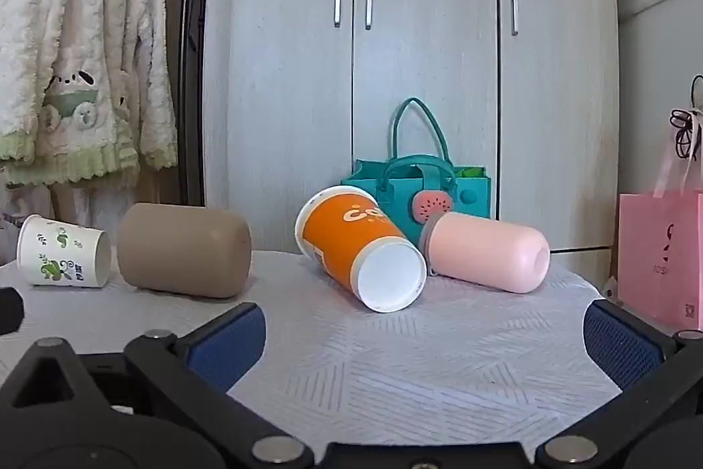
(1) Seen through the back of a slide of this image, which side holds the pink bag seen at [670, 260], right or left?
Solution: Left.
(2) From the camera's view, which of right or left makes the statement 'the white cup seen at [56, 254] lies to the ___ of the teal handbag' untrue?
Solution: Right.
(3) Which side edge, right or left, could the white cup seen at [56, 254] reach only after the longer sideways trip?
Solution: Right.
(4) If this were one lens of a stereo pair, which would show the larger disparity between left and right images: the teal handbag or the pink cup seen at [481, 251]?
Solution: The pink cup.
